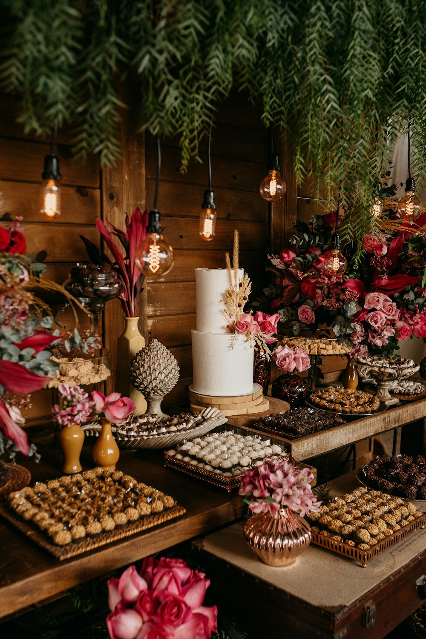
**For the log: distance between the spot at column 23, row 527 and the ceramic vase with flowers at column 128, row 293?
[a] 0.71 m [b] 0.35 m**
a

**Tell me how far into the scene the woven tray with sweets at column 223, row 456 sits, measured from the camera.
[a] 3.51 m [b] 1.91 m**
b

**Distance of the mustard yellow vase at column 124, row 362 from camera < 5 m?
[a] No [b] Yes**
b

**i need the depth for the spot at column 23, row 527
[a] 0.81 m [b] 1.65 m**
b

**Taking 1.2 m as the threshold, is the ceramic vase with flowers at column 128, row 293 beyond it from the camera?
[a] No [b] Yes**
b

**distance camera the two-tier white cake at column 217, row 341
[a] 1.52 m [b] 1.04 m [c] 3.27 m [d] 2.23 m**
d

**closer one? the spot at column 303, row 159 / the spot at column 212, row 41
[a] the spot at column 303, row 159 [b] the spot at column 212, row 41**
b

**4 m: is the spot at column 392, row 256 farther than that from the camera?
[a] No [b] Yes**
a

